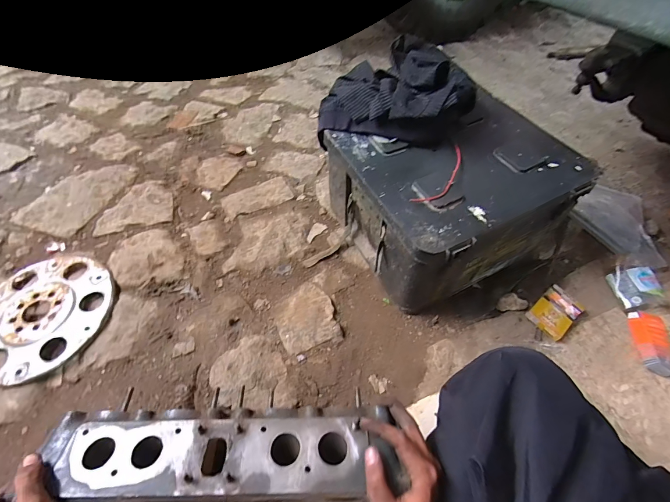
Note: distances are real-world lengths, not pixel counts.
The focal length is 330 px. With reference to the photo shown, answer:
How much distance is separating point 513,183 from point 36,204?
1084 millimetres

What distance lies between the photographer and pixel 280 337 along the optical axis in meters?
0.616

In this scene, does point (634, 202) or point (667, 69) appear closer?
point (667, 69)

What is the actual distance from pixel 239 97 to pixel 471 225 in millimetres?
972

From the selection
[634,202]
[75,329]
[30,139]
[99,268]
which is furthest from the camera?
[30,139]

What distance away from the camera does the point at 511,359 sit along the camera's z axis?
41.3cm

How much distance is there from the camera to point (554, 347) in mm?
616

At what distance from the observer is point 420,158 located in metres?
0.600

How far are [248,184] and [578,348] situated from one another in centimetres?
83.4

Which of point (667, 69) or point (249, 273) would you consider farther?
point (249, 273)

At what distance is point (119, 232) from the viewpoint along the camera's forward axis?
783mm

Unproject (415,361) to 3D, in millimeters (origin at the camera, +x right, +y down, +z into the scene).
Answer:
(149, 204, 609)

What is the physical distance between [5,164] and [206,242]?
67.3 centimetres

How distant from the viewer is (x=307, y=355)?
0.598 m

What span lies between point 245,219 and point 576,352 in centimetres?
74.6

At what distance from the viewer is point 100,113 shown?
1.085 meters

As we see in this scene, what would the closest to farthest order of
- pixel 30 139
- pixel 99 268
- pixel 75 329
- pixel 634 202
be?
pixel 75 329 → pixel 99 268 → pixel 634 202 → pixel 30 139

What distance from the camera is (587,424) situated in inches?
13.86

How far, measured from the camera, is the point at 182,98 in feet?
3.789

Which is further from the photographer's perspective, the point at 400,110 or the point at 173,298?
the point at 173,298

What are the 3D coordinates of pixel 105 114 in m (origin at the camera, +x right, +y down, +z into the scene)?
(-0.752, -0.447, 1.079)

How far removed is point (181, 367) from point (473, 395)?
487mm

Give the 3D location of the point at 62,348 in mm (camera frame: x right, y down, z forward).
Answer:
(-501, 180, 605)
